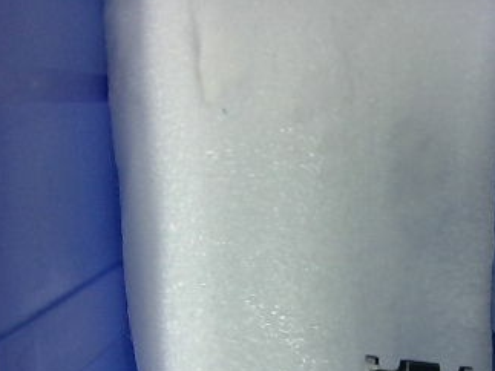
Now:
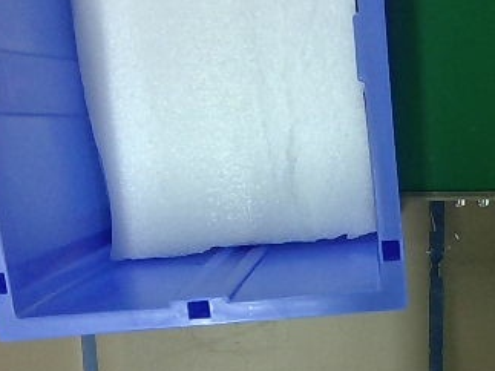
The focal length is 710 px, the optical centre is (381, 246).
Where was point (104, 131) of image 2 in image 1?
[151, 357]
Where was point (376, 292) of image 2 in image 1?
out of view
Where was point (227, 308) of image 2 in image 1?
out of view
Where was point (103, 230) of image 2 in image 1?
out of view
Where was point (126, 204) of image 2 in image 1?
out of view
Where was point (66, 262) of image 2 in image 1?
out of view
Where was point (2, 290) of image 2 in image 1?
out of view
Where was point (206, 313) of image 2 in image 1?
out of view
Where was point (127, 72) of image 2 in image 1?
[189, 287]
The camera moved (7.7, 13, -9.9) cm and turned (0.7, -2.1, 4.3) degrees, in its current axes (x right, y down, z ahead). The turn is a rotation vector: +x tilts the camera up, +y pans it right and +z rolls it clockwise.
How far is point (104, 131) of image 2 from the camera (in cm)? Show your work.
Match in image 1: (151, 357)
Lens distortion: small
Corrected for the turn = (151, 357) rotated by (-0.7, 2.1, -4.3) degrees = (188, 380)
Shift in y = 380 - 131 = 249 px
Pixels from centre = 380 - 246 = 134 px
Depth = (focal length * move down - pixels from centre * move ahead) / shift = (710 * 13 - 134 * (-9.9)) / 249 = (9230 - (-1326.6)) / 249 = 10556.6 / 249 = 42.4 cm
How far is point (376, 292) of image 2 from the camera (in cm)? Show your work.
Match in image 1: out of view, so can't triangulate
Estimated depth ~ 33.7 cm
